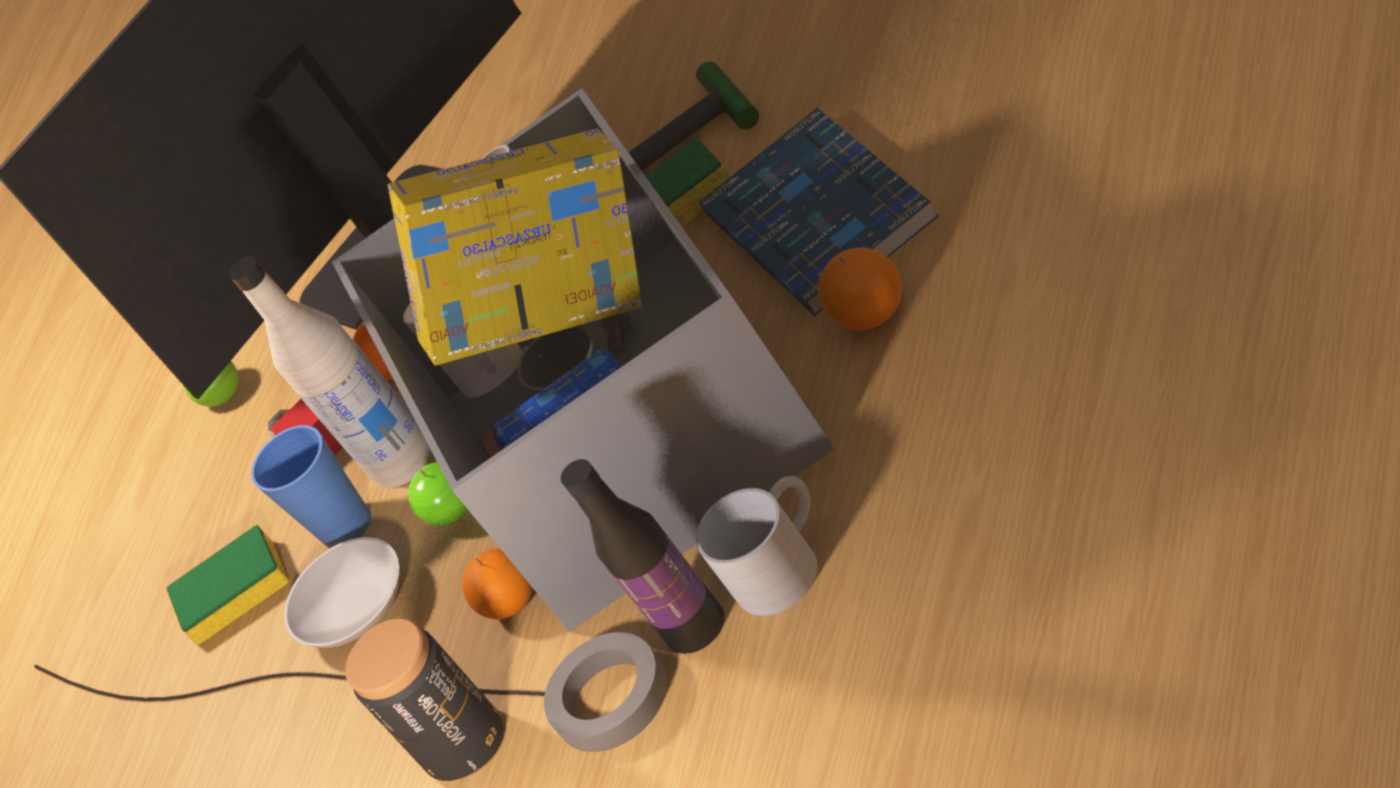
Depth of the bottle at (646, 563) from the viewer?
258 cm or so.
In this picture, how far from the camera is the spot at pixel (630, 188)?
About 299 cm from the camera.
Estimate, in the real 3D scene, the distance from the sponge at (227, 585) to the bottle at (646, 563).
That's roughly 59 cm.
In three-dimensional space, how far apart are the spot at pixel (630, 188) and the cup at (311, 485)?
Around 44 cm.
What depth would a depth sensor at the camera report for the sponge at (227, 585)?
298 cm.
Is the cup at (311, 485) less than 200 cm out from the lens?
No.
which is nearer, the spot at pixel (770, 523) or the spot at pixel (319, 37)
The spot at pixel (770, 523) is nearer.
